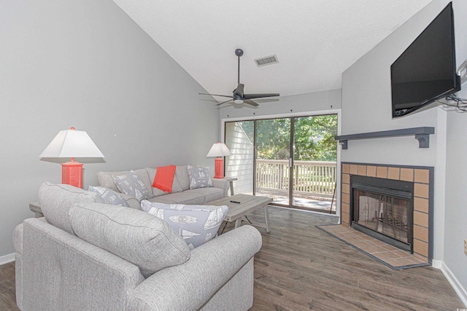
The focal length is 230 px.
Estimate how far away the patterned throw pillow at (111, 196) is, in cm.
181.1
